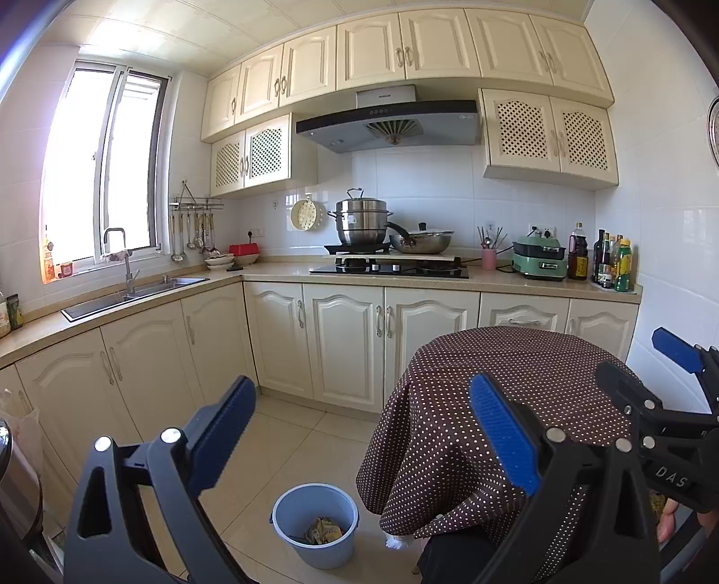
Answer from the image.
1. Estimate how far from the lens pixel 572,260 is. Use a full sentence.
Pixel 572,260 lies at roughly 3.4 feet from the camera.
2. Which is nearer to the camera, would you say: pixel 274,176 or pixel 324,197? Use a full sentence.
Between pixel 274,176 and pixel 324,197, the one that comes first in depth is pixel 274,176.
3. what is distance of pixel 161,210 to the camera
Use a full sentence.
Pixel 161,210 lies at roughly 4.5 feet from the camera.
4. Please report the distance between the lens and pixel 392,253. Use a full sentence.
The z-distance from the camera to pixel 392,253 is 4.2 feet.
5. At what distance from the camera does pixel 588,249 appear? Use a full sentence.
The image puts pixel 588,249 at a depth of 3.3 feet.
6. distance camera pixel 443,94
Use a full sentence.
Pixel 443,94 lies at roughly 3.6 feet from the camera.
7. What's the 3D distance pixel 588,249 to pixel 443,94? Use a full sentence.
Pixel 443,94 lies at a distance from pixel 588,249 of about 3.5 feet.
